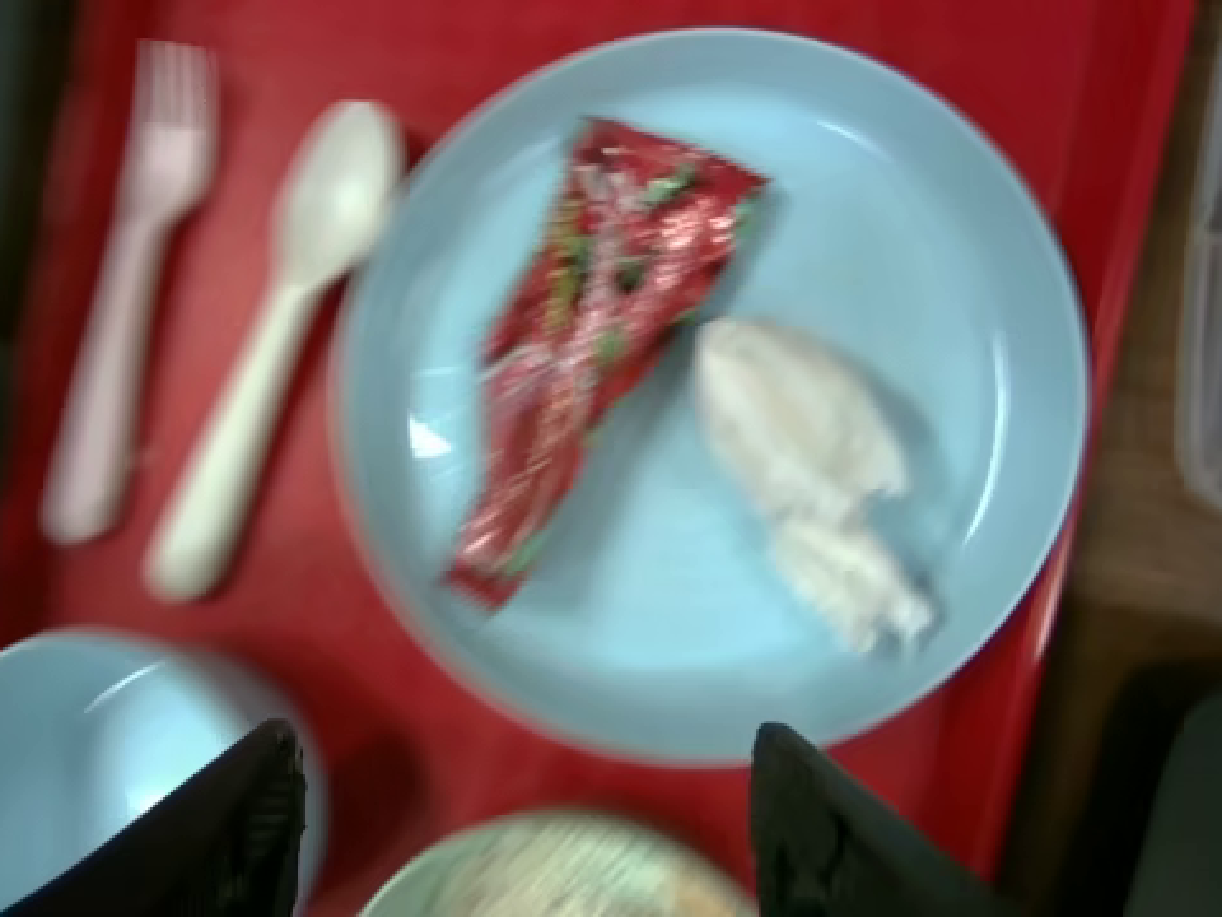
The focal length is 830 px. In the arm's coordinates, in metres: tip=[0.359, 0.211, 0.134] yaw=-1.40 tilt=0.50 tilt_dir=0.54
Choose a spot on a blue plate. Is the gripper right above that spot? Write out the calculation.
Blue plate: pixel (709, 635)
Going straight down, the gripper lands at: (624, 601)
Gap right in the image: about 0.023 m
Gap up in the image: about -0.008 m
Image right, in the arm's axes = (cos(yaw), sin(yaw)) = (cos(-1.40), sin(-1.40)) = (0.170, -0.985)
Image up, in the arm's axes = (-sin(yaw), cos(yaw)) = (0.985, 0.170)
Move = gap right * image right + gap up * image up = 0.023 * (0.170, -0.985) + (-0.008) * (0.985, 0.170) = (-0.004, -0.024) m
Target = tip + move = (0.359, 0.211) + (-0.004, -0.024) = (0.355, 0.187) m
Distance to move = sqrt((-0.004)^2 + (-0.024)^2) = 0.024 m
Lined up (within 0.02 m)? 0.024 >= 0.02, so no
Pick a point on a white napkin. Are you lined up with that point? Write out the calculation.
White napkin: pixel (813, 485)
Going straight down, the gripper lands at: (624, 601)
Gap right in the image: about 0.046 m
Gap up in the image: about 0.033 m
Image right, in the arm's axes = (cos(yaw), sin(yaw)) = (cos(-1.40), sin(-1.40)) = (0.170, -0.985)
Image up, in the arm's axes = (-sin(yaw), cos(yaw)) = (0.985, 0.170)
Move = gap right * image right + gap up * image up = 0.046 * (0.170, -0.985) + 0.033 * (0.985, 0.170) = (0.040, -0.040) m
Target = tip + move = (0.359, 0.211) + (0.040, -0.040) = (0.399, 0.171) m
Distance to move = sqrt(0.040^2 + (-0.040)^2) = 0.057 m
Lined up (within 0.02 m)? 0.057 >= 0.02, so no
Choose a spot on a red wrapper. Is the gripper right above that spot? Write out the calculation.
Red wrapper: pixel (594, 332)
Going straight down, the gripper lands at: (624, 601)
Gap right in the image: about -0.008 m
Gap up in the image: about 0.073 m
Image right, in the arm's axes = (cos(yaw), sin(yaw)) = (cos(-1.40), sin(-1.40)) = (0.170, -0.985)
Image up, in the arm's axes = (-sin(yaw), cos(yaw)) = (0.985, 0.170)
Move = gap right * image right + gap up * image up = -0.008 * (0.170, -0.985) + 0.073 * (0.985, 0.170) = (0.071, 0.020) m
Target = tip + move = (0.359, 0.211) + (0.071, 0.020) = (0.430, 0.231) m
Distance to move = sqrt(0.071^2 + 0.020^2) = 0.074 m
Lined up (within 0.02 m)? 0.074 >= 0.02, so no
